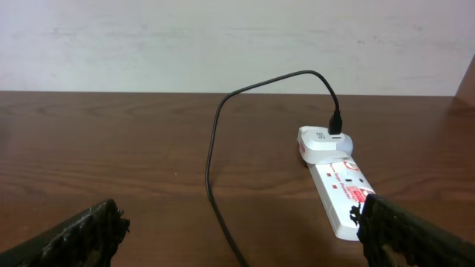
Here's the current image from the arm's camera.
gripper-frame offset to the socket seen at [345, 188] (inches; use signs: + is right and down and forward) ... [+5, +5, +7]
